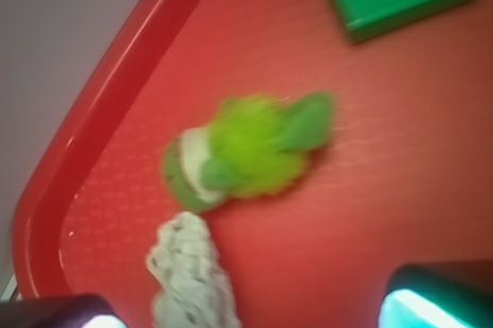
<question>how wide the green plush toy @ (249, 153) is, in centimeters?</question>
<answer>Around 3.8 cm.</answer>
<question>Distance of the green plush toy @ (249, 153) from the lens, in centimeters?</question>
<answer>Around 12.6 cm.</answer>
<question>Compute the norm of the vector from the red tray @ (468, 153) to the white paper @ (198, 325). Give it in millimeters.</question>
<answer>Around 130 mm.</answer>
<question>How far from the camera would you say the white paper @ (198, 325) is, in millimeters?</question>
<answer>Around 124 mm.</answer>
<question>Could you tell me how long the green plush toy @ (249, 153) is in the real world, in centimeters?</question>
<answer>Around 6.6 cm.</answer>
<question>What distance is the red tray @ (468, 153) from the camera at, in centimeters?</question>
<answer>Around 14.5 cm.</answer>
